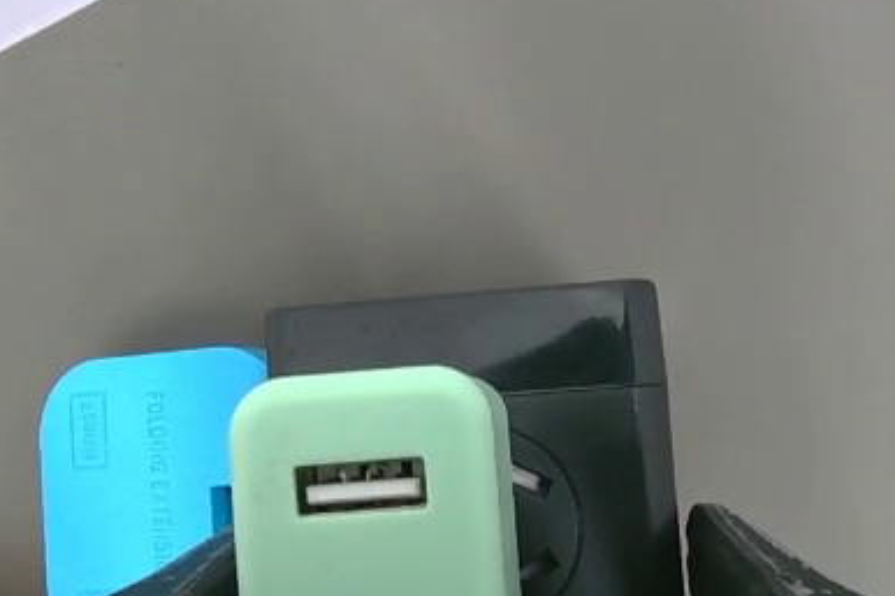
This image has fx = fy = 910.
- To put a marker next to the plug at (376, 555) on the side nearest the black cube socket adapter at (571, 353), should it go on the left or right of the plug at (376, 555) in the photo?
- right
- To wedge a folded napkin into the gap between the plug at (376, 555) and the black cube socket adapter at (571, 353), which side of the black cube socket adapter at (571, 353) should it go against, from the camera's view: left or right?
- left
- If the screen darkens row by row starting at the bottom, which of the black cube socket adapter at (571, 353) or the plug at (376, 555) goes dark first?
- the plug
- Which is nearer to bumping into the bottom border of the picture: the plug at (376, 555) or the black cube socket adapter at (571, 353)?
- the plug
